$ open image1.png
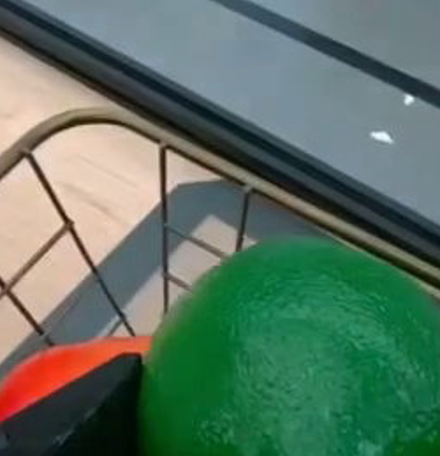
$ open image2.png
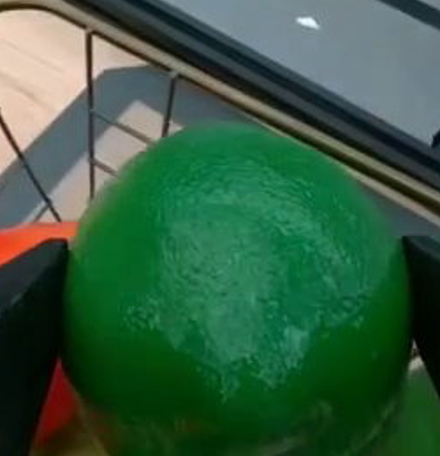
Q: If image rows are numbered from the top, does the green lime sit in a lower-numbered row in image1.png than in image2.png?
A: no
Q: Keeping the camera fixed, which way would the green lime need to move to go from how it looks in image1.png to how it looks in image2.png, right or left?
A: left
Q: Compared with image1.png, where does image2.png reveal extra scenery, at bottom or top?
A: bottom
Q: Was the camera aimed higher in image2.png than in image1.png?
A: no
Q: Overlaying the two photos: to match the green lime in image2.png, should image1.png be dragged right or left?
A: left
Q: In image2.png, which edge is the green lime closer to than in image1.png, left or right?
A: left
